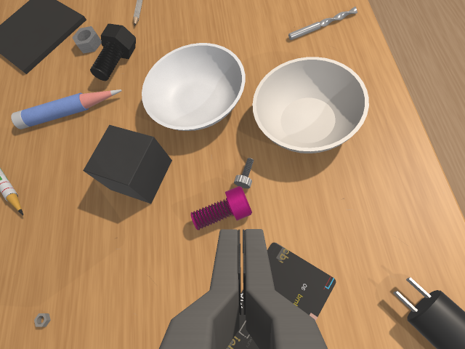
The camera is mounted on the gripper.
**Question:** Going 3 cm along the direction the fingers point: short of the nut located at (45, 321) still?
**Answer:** yes

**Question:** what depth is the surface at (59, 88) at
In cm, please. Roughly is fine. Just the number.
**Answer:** 36

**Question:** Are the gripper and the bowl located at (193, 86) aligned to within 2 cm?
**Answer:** no

